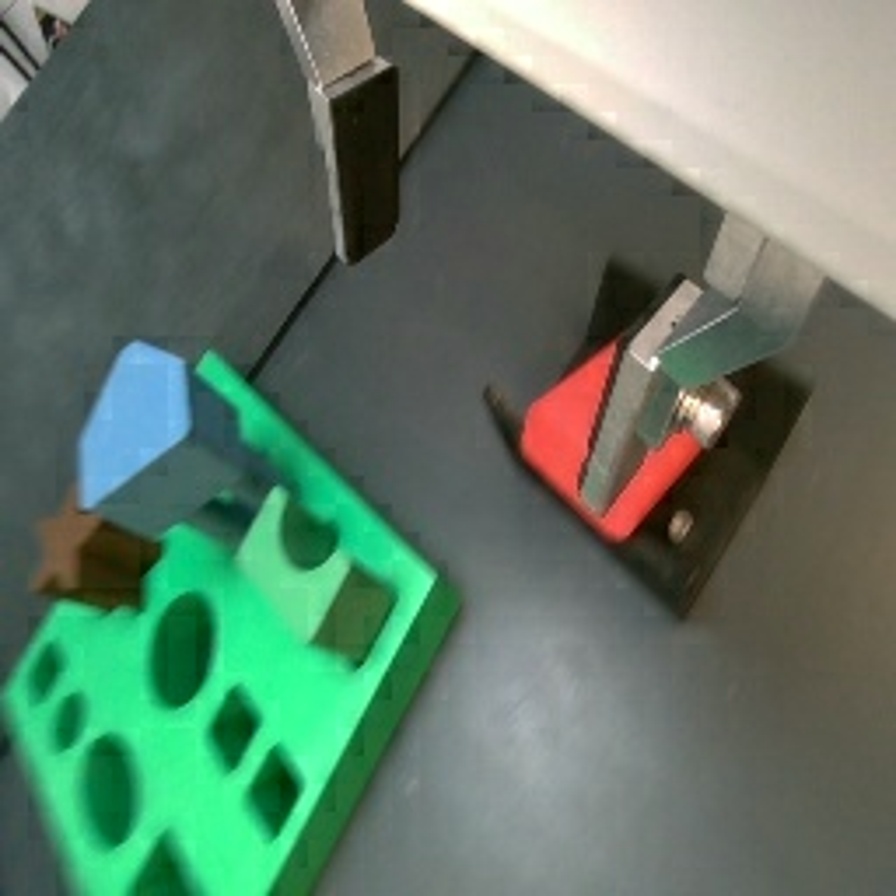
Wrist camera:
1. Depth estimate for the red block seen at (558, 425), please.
0.254 metres
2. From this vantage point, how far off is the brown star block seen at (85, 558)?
0.322 metres
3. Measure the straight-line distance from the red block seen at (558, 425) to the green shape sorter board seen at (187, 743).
0.250 metres
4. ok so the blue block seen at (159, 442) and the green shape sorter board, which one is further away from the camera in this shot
The green shape sorter board
